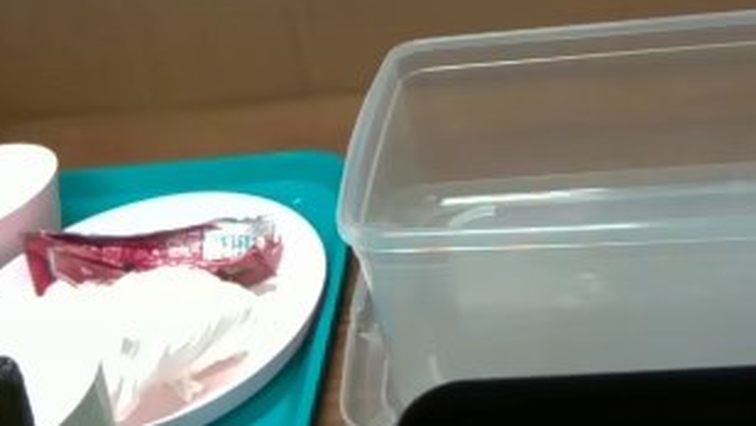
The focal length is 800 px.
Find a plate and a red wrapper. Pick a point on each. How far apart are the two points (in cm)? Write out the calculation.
Plate: at (165, 419), depth ≈ 32.2 cm
Red wrapper: at (231, 248), depth ≈ 42.9 cm
Offset in the image plane ≈ 5.2 cm
Depth offset = 42.9 − 32.2 = 10.7 cm
Distance = √(offset in the image plane² + depth offset²) = √(5.2² + 10.7²) = 11.9 cm
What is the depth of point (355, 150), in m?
0.324
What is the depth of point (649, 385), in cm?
26.9
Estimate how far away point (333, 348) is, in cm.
36.8
